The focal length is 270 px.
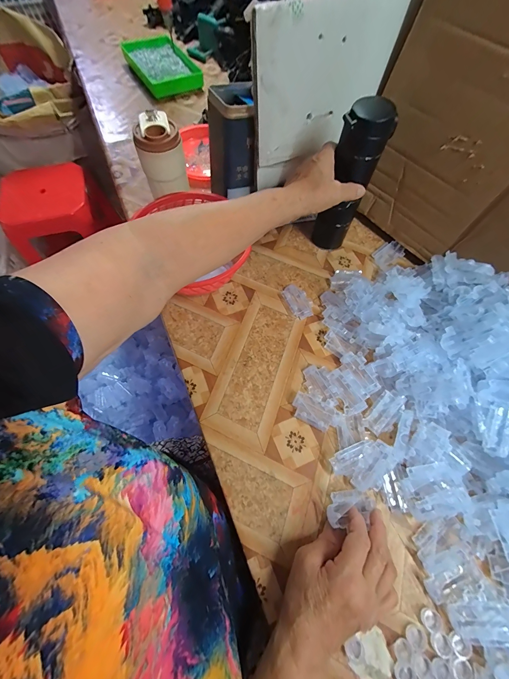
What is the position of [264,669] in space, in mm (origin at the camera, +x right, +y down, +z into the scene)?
(9, 321, 263)

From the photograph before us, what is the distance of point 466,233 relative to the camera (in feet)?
1.443

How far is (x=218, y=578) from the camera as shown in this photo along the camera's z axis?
0.779 ft

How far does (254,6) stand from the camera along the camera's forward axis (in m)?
0.303

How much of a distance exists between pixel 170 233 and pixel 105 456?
0.707 feet

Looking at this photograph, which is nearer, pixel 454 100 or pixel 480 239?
pixel 454 100

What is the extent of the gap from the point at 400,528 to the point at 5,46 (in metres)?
1.841

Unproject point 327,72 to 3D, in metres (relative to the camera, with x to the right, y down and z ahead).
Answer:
(0.104, -0.382, 0.387)

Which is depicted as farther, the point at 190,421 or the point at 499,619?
the point at 190,421

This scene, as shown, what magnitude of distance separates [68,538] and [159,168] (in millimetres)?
512

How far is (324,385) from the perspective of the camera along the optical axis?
16.28 inches

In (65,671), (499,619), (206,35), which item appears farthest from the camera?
(206,35)

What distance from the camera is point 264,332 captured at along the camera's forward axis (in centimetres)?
46.1

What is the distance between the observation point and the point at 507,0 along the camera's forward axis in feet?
1.041

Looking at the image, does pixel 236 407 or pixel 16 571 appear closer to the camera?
pixel 16 571

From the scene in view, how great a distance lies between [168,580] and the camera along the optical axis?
20.0 centimetres

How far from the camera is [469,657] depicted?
29.4 cm

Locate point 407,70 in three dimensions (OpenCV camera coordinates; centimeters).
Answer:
(21.6, -38.0, 38.1)

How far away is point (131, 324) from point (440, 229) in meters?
0.516

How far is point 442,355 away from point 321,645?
0.362 meters

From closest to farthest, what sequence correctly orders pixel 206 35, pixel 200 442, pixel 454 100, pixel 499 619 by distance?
pixel 499 619 → pixel 454 100 → pixel 200 442 → pixel 206 35

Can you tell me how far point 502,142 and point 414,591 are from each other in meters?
0.578

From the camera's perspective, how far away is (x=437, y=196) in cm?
44.5
